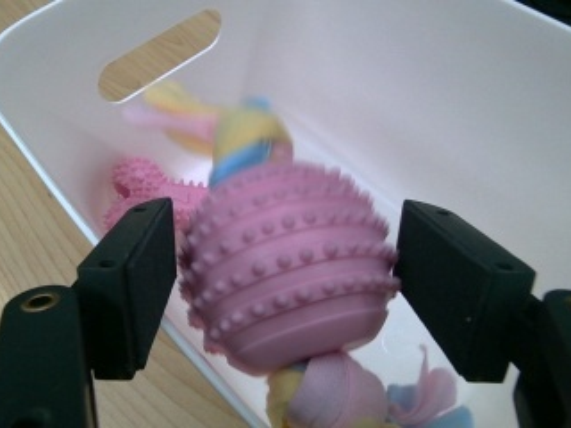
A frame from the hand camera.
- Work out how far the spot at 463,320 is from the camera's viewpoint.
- 7.8 cm
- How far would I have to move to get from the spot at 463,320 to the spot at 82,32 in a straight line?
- 18.5 cm
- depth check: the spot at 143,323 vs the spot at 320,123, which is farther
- the spot at 320,123
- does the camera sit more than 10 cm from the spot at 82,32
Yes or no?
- yes
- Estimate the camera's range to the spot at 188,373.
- 22.5 cm
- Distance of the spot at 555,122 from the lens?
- 17.9 cm
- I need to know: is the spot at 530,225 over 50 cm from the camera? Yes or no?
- no
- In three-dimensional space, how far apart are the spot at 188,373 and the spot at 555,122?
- 22.6 cm
